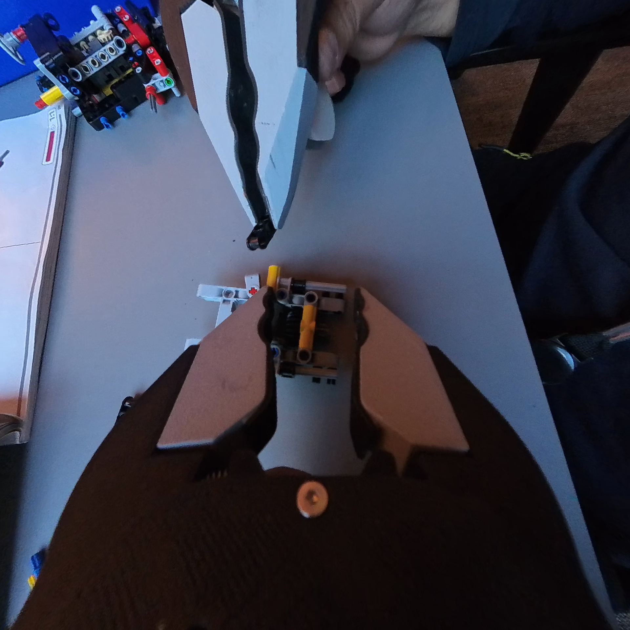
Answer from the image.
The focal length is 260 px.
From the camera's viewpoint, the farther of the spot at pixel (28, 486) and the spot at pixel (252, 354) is the spot at pixel (28, 486).
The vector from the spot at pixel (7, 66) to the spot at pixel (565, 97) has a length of 58.6 cm.
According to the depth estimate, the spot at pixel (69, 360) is 17.8 cm from the camera.
